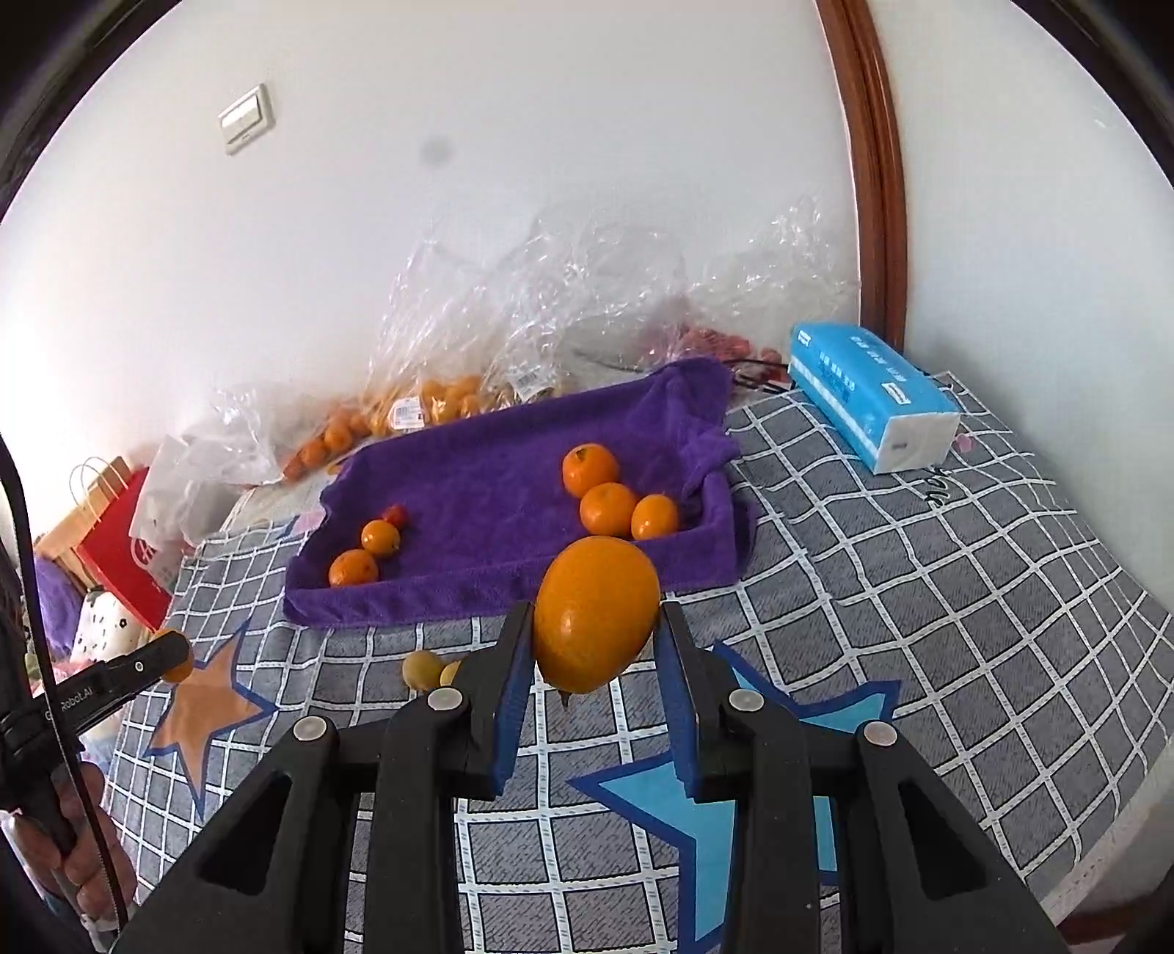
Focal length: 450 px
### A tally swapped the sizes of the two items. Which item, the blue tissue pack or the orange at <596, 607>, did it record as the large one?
the orange

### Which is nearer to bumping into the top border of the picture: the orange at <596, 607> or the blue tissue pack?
the blue tissue pack

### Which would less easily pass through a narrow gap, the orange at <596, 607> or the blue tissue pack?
the blue tissue pack

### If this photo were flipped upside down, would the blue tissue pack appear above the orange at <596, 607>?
no

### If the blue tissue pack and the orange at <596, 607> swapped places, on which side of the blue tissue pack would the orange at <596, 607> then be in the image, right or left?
right

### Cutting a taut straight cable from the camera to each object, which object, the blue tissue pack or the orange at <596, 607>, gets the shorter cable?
the orange

